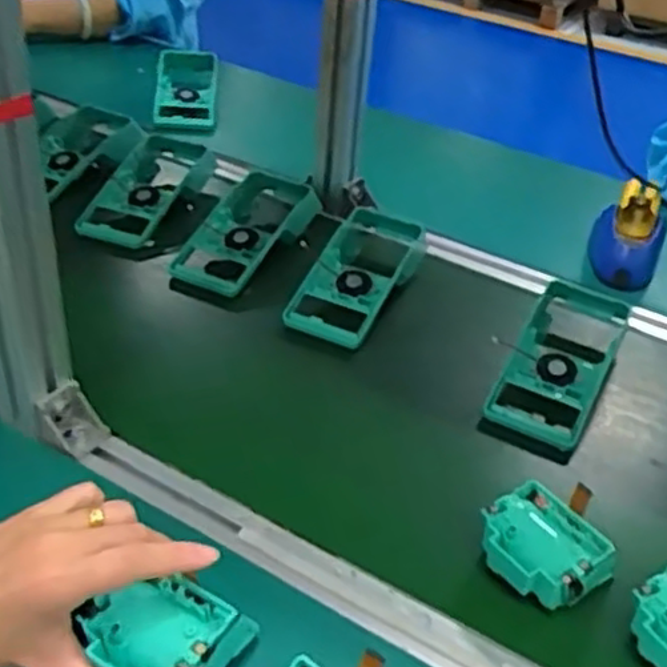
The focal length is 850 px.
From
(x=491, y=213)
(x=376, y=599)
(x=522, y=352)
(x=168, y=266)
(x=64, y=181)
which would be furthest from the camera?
(x=491, y=213)

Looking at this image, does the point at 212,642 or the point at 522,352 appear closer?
the point at 212,642

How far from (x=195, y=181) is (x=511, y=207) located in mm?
541

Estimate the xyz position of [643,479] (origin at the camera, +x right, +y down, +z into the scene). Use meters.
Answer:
(0.247, 0.116, 0.678)

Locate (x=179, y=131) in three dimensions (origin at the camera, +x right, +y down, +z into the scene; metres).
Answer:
(-0.203, -0.266, 1.105)

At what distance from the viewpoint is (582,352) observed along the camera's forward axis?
0.79 m

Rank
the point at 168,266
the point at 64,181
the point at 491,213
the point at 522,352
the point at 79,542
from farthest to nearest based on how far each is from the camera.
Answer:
the point at 491,213, the point at 64,181, the point at 168,266, the point at 522,352, the point at 79,542

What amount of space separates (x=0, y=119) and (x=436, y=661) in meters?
0.41

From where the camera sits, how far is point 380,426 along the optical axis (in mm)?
725

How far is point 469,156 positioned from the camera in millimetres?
1293

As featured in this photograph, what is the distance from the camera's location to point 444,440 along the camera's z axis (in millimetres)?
710

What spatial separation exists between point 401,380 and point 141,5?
0.91 metres

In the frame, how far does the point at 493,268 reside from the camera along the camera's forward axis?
0.93 m

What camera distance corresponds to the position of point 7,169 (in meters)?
0.53

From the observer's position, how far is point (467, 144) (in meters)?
1.29

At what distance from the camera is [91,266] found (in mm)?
852

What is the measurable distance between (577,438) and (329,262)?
300 millimetres

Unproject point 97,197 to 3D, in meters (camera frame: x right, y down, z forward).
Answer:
(-0.253, -0.146, 0.910)

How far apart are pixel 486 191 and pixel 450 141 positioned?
101 mm

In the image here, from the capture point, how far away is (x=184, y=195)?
0.92m

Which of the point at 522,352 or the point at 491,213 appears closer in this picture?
the point at 522,352

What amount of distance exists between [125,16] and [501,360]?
94.9cm
